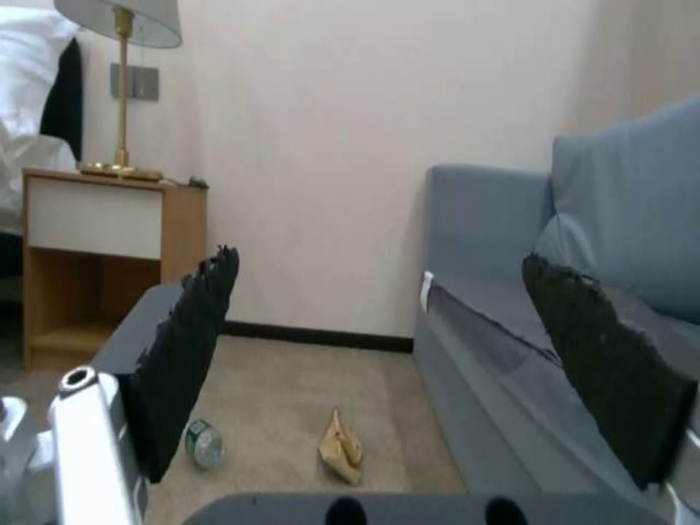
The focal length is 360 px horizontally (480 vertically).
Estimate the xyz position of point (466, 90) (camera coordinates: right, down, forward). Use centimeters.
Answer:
(45.0, -50.8, 138.2)

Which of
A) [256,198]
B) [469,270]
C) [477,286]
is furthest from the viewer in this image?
[256,198]

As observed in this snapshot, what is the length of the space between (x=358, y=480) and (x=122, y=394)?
30.80 inches

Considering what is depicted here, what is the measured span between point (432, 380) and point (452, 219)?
1.435 feet

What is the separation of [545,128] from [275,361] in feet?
4.075

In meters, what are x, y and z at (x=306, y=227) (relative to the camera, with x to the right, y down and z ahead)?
(-0.177, -0.107, 1.406)

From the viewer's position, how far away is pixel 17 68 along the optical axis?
3.645ft

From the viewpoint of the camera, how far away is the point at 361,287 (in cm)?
143.5

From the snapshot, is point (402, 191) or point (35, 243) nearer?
point (35, 243)

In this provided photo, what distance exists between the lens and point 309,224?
1.405 metres

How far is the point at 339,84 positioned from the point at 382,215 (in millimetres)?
416

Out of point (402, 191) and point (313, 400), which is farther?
point (402, 191)

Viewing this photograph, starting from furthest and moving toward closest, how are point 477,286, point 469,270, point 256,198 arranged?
1. point 256,198
2. point 469,270
3. point 477,286

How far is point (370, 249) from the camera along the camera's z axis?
1.423m

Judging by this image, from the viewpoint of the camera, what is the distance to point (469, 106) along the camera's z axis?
4.550 ft

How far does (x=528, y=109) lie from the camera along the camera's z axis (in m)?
1.392

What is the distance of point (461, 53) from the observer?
137.1 centimetres

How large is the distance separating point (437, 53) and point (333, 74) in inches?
16.10

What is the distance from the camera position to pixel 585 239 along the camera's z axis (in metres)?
1.055

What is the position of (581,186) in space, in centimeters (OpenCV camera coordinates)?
(73.9, -18.7, 113.0)

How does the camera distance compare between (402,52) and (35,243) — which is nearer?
(35,243)

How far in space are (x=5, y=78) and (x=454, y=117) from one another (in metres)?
1.492

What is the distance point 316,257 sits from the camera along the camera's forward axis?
1.417 metres
